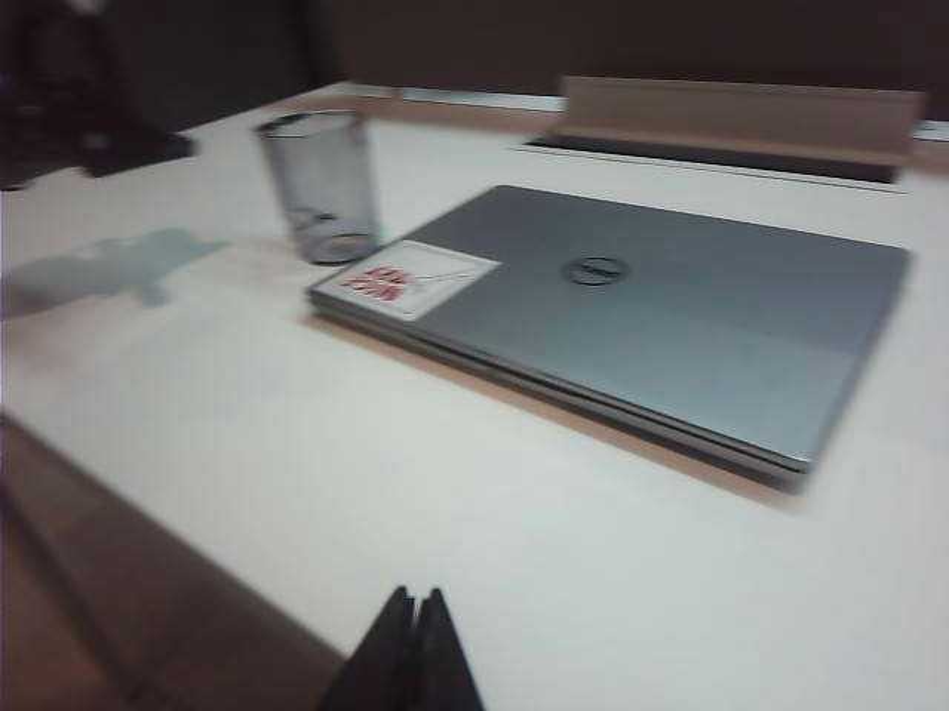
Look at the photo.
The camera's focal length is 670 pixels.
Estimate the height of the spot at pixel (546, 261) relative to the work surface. 2.1 centimetres
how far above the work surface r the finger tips 13.7 centimetres
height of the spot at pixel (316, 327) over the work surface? 0.0 centimetres
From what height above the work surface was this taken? 21.9 centimetres
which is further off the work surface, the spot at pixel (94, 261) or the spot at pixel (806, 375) the spot at pixel (806, 375)
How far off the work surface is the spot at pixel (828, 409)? 2.0 centimetres
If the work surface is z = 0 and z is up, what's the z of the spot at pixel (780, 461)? 1.7 centimetres
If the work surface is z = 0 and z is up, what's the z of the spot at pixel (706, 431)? 1.8 centimetres
